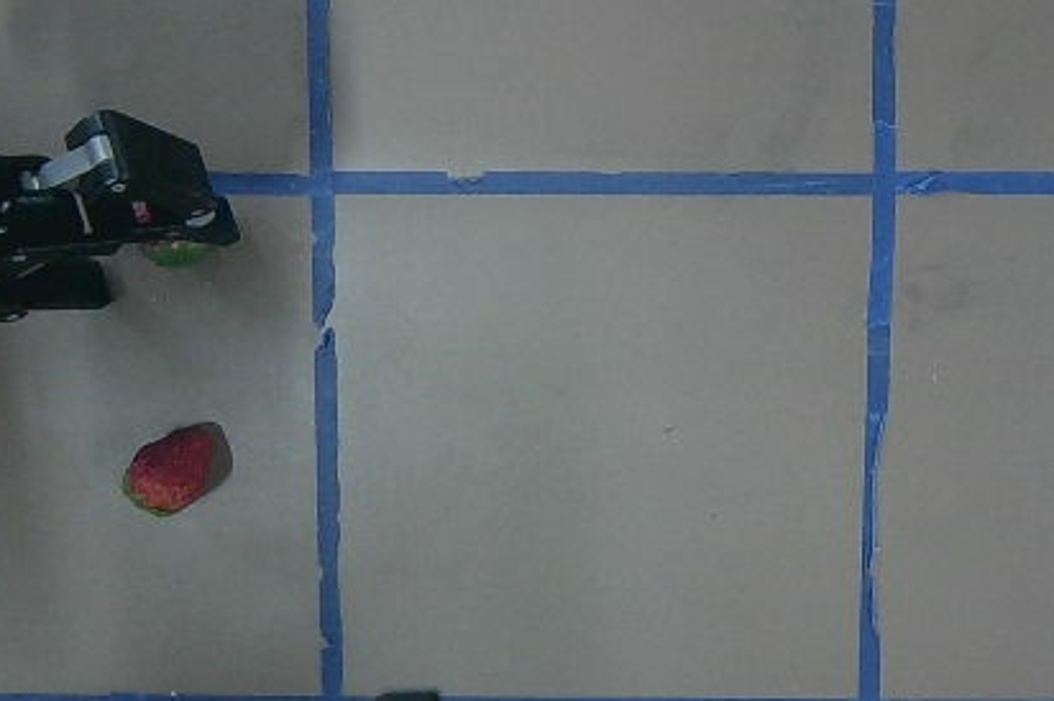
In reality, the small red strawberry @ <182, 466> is 31 mm wide.
